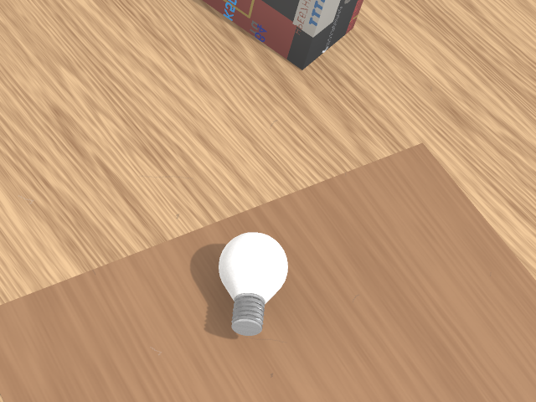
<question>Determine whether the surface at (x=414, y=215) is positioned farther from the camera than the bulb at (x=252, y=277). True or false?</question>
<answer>true</answer>
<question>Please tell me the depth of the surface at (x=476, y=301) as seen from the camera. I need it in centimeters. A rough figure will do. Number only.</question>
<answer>45</answer>
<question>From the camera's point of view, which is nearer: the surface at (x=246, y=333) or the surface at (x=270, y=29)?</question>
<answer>surface at (x=246, y=333)</answer>
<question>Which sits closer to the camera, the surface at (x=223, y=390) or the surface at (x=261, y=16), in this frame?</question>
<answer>surface at (x=223, y=390)</answer>
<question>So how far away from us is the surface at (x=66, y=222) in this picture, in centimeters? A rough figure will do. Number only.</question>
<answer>43</answer>
